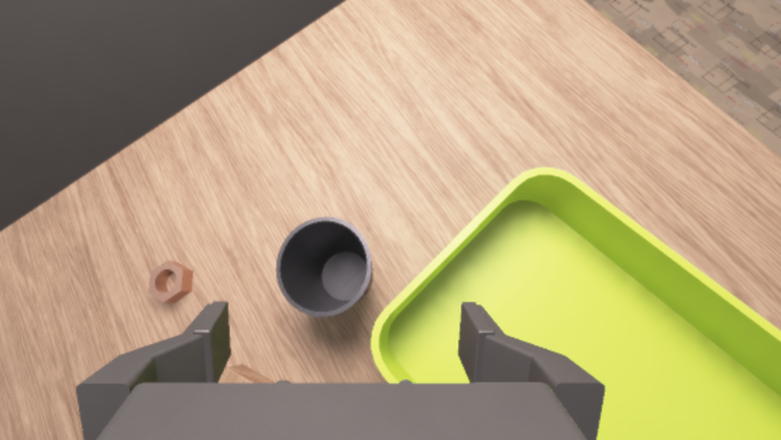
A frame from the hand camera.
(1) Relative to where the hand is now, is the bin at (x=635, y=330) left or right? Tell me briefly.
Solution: Right, as far as I can tell.
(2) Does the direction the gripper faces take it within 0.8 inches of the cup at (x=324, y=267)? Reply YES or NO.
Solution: NO
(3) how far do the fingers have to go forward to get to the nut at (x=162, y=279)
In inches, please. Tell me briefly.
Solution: 7.4 inches.
